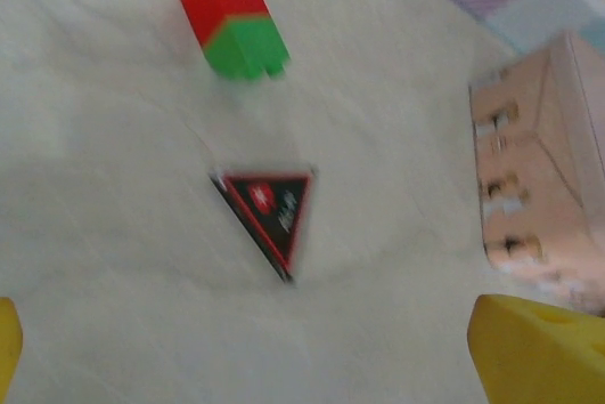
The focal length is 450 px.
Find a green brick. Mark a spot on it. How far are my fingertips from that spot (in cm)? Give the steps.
Where the fingertips would meet: at (243, 321), depth ≈ 9.3 cm
Green brick: at (247, 48), depth ≈ 23.7 cm
Ahead = object depth - fingertip depth = 23.7 - 9.3 = 14.4 cm
Right of the fingertips ≈ 0.4 cm
Down from the fingertips ≈ -9.0 cm
Distance = sqrt(ahead^2 + right^2 + down^2) = sqrt(14.4^2 + 0.4^2 + (-9.0)^2) = 17.0 cm
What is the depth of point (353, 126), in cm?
30.4
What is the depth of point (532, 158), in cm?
32.1
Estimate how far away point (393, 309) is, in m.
0.263
